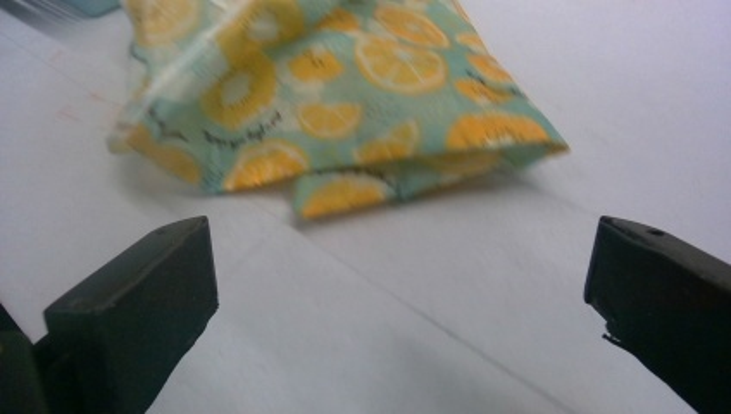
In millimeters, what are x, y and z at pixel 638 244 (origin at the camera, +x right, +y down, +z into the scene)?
(56, 8, 76)

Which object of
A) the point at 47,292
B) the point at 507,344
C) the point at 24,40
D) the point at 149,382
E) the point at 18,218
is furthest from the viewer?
the point at 24,40

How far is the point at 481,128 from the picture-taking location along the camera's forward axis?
17.9 centimetres

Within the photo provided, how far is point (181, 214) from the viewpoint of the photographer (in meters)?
0.20

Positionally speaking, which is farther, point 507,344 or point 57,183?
point 57,183

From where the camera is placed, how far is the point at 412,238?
7.13 inches

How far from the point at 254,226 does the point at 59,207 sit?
0.11 metres

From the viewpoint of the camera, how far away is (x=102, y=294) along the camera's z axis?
5.8 centimetres

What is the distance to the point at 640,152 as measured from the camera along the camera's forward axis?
212mm

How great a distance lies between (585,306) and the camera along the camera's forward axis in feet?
0.52

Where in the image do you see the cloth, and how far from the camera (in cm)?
(345, 95), 19.3 cm

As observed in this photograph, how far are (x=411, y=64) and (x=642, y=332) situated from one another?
0.16 meters

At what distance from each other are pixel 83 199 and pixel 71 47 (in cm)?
17.8

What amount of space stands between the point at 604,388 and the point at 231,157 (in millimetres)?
196

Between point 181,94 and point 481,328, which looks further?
point 181,94

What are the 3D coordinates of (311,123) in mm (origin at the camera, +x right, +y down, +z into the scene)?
(-28, -43, 193)

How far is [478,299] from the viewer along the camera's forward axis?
0.536 ft

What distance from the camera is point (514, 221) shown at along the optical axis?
186mm
